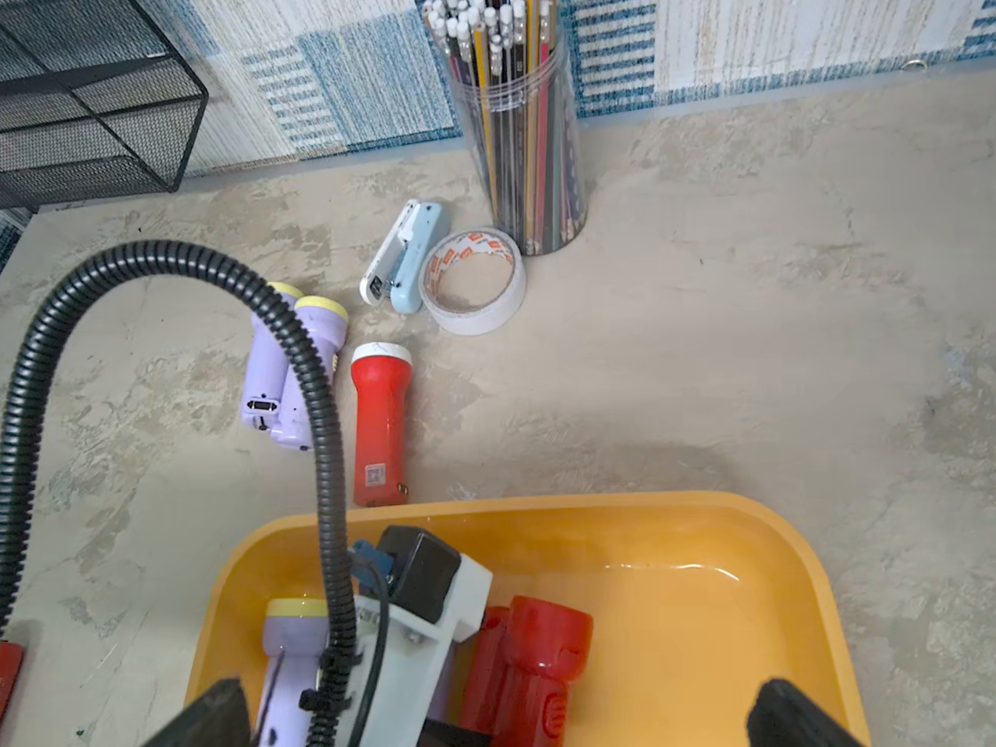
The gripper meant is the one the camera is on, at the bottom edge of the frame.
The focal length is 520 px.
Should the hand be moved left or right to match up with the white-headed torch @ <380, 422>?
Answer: left
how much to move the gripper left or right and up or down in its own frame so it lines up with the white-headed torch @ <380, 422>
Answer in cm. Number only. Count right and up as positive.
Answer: (-9.6, -8.9)
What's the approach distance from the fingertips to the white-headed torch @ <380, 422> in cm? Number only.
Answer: 29.2
